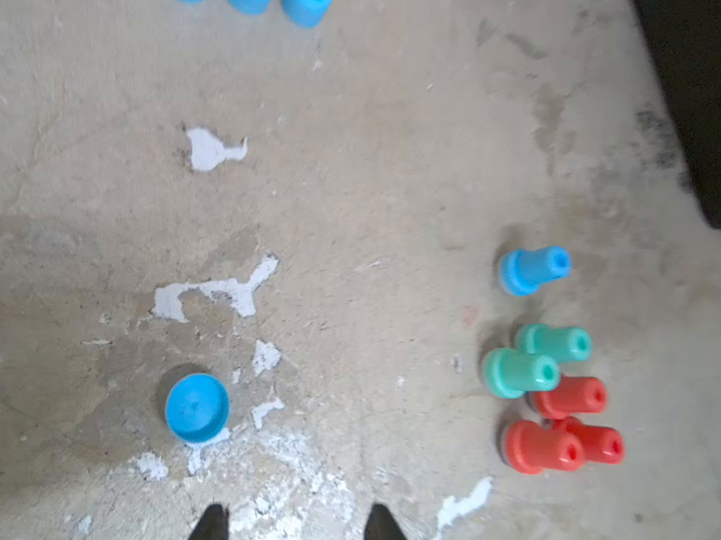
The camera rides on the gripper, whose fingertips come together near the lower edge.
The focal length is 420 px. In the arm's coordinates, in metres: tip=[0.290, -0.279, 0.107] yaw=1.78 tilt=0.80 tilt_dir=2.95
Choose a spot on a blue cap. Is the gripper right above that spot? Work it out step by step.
Blue cap: pixel (197, 409)
Going straight down, the gripper lands at: (217, 474)
Gap right in the picture: about -0.010 m
Gap up in the picture: about 0.025 m
Picture right, in the arm's axes = (cos(yaw), sin(yaw)) = (cos(1.78), sin(1.78)) = (-0.208, 0.978)
Picture up, in the arm's axes = (-sin(yaw), cos(yaw)) = (-0.978, -0.208)
Move = gap right * picture right + gap up * picture up = -0.010 * (-0.208, 0.978) + 0.025 * (-0.978, -0.208) = (-0.022, -0.015) m
Target = tip + move = (0.290, -0.279) + (-0.022, -0.015) = (0.268, -0.294) m
Distance to move = sqrt((-0.022)^2 + (-0.015)^2) = 0.027 m
Lined up (within 0.02 m)? 0.027 >= 0.02, so no
